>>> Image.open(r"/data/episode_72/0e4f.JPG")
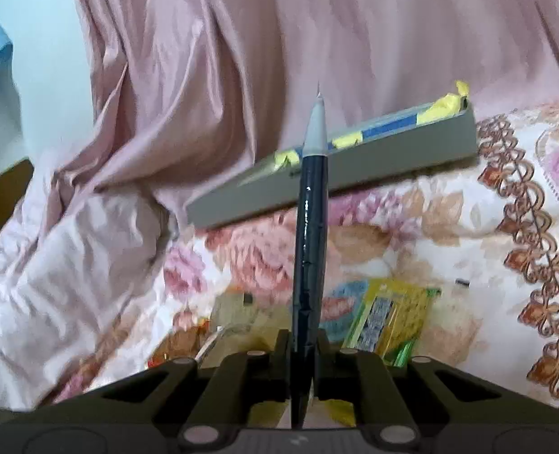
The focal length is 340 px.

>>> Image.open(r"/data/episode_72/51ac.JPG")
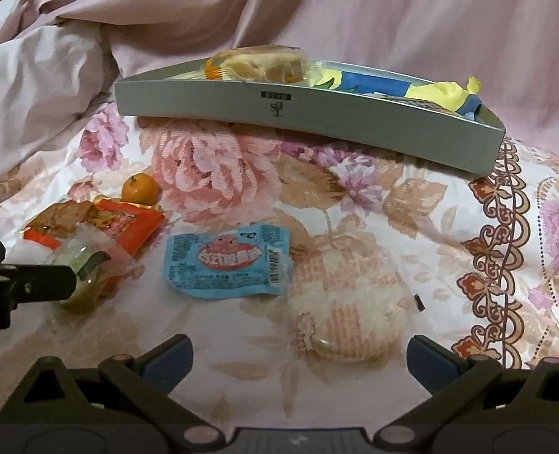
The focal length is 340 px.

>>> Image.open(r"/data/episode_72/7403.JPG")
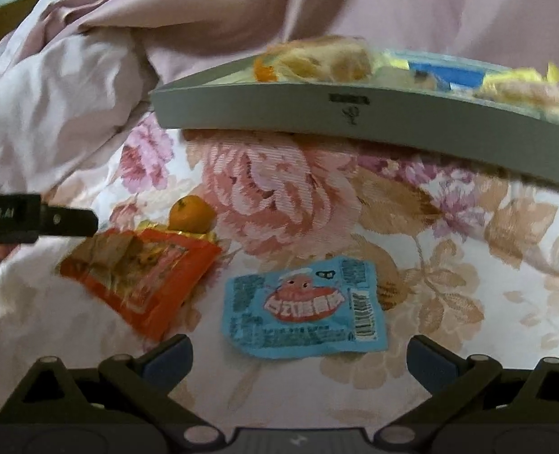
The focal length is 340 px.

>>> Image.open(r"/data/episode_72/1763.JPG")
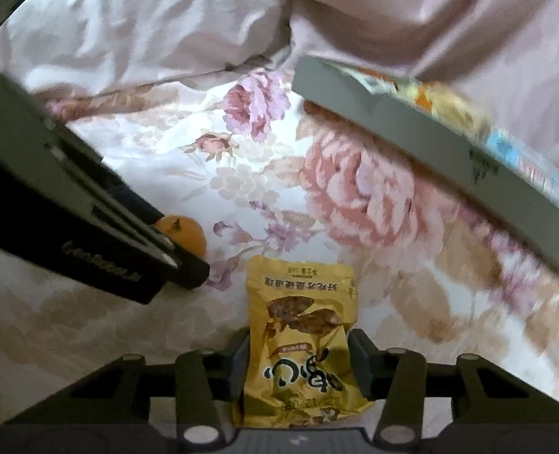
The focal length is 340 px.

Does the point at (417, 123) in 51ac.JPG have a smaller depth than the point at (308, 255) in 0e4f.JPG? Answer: no
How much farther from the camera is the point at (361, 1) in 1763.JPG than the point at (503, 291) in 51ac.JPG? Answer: 6.4 inches
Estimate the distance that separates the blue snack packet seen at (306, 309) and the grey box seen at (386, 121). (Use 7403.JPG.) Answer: about 4.5 inches
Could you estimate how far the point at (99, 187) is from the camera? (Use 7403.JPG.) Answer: about 14.6 inches
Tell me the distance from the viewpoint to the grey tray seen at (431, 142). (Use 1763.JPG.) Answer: about 8.3 inches
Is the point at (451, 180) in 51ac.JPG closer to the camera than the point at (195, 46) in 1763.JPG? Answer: yes
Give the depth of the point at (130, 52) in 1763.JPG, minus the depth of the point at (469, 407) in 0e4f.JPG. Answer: 9.8 inches
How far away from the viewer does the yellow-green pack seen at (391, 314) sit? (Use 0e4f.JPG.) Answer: about 8.2 inches
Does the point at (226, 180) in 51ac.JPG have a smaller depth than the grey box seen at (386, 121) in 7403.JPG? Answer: no
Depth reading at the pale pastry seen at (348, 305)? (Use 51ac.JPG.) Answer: about 7.2 inches
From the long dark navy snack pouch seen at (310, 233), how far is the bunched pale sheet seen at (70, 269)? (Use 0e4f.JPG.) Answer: about 17.4 inches
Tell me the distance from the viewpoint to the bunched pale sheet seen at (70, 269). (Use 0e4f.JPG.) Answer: about 16.4 inches
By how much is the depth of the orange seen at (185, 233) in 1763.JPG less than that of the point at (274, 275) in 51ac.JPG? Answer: 1.6 inches
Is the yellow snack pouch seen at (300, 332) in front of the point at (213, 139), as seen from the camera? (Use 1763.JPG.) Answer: yes
